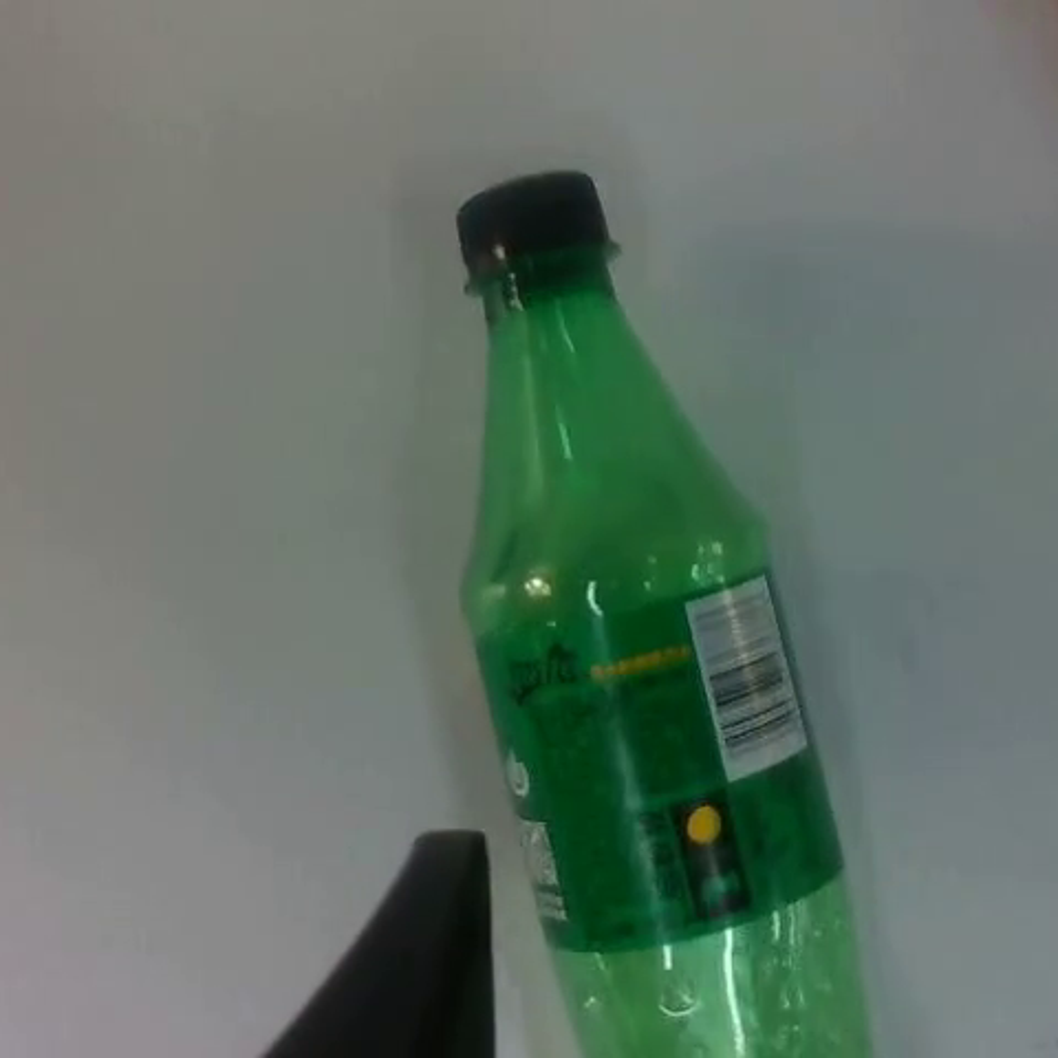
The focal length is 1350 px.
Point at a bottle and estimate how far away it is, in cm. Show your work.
Position in the image: (660, 765)
Edge pixels: (480, 667), (776, 598)
Apparent size = √((776 - 480)² + (667 - 598)²) = 304 px
Real size ≈ 5.8 cm
Depth = focal length × real size / apparent size = 1350 × 5.8 / 304 = 25.8 cm
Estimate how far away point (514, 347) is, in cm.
26.7
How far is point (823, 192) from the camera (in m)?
0.315
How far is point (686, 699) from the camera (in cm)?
24.3
